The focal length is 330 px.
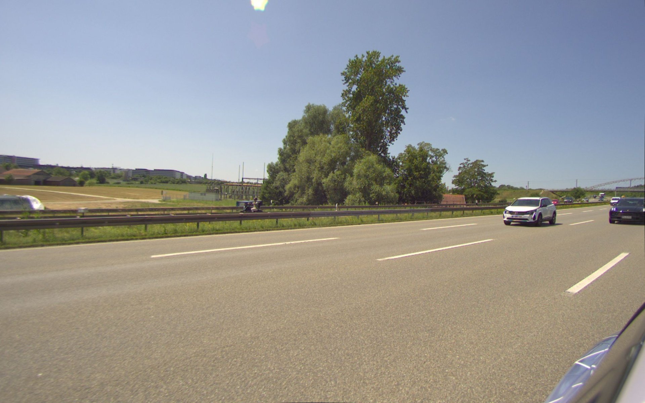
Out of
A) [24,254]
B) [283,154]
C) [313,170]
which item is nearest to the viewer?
[24,254]

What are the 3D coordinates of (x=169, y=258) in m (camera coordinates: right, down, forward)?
(-3.65, 1.43, 8.18)

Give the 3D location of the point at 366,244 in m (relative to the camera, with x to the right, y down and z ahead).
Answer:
(1.54, 1.44, 10.74)

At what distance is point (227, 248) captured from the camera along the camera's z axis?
978 centimetres

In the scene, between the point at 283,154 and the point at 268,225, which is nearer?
the point at 268,225

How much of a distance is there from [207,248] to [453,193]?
74.0 m

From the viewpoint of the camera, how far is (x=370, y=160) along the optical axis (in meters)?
50.4

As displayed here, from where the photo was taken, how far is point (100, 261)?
767 cm

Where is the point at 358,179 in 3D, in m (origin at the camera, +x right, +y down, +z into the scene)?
(6.00, -2.64, 49.91)

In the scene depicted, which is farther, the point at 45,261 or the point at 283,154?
the point at 283,154

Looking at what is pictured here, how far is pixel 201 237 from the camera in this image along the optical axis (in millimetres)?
12308

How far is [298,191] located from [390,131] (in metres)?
19.9

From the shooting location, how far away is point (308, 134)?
6473 centimetres

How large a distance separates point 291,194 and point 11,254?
65.5 meters

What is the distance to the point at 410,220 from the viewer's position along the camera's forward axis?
861 inches

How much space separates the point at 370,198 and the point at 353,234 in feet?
118

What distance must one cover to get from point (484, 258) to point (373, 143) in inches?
2105

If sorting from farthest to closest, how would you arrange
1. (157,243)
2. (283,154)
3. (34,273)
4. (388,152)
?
(283,154), (388,152), (157,243), (34,273)

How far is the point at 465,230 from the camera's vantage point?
15.4 meters

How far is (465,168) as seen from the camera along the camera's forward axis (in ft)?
262

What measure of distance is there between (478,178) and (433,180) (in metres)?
20.4

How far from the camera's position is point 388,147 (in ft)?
200
